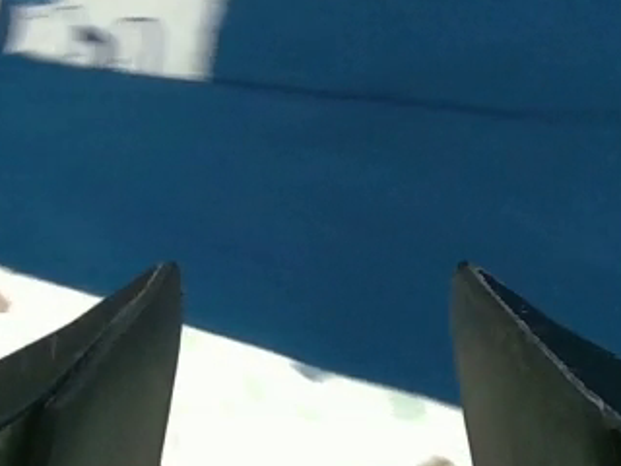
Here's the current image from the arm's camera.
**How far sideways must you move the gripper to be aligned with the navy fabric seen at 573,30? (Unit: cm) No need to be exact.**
Right 8 cm.

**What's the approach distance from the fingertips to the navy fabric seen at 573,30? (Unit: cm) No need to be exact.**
12 cm.

